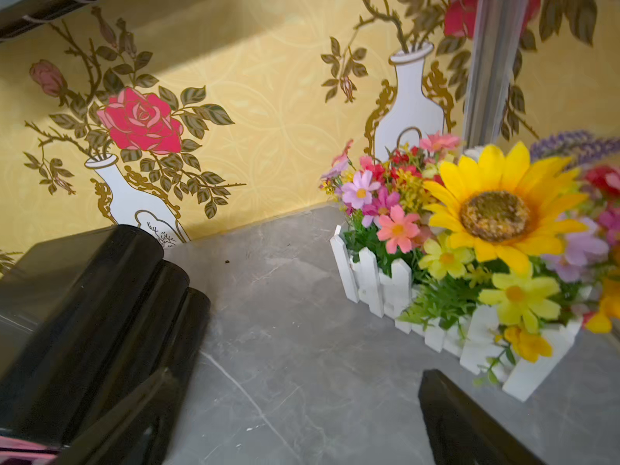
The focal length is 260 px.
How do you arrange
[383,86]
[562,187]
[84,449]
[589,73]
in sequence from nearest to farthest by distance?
[84,449] → [562,187] → [589,73] → [383,86]

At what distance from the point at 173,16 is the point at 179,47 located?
0.034m

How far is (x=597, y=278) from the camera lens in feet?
0.510

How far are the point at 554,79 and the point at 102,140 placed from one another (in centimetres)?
66.5

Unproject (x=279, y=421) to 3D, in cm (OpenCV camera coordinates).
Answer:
(-3.5, 19.7, 29.0)

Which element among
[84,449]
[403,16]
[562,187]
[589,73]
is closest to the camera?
[84,449]

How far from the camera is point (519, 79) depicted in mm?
384

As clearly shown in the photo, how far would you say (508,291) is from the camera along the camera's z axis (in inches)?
6.16

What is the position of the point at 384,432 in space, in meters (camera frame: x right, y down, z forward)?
(0.074, 0.186, 0.265)

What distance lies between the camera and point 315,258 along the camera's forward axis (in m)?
0.444

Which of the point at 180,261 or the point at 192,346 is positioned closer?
the point at 192,346

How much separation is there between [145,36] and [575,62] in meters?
0.534

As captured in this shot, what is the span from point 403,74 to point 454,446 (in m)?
0.462

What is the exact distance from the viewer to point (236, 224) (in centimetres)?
57.3

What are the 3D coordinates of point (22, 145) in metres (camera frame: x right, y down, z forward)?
(-0.507, -0.143, 0.427)

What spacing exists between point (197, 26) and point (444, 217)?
40.4cm

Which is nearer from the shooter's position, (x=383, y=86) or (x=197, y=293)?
(x=197, y=293)

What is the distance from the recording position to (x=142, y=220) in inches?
21.42

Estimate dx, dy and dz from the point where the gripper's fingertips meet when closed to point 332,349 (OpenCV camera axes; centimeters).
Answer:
(3.4, 8.7, 23.8)

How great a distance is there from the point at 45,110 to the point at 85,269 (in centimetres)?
33.3

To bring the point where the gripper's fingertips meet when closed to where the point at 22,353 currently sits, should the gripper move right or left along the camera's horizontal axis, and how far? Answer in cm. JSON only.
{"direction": "left", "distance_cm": 22.8}

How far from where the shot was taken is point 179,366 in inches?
12.90

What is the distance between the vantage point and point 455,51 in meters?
0.412

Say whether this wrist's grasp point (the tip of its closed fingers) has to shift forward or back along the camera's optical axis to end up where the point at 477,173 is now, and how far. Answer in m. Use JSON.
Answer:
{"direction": "forward", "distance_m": 0.072}

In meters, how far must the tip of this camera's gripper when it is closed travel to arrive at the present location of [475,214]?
0.131

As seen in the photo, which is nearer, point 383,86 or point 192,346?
point 192,346

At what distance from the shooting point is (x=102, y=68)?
0.374m
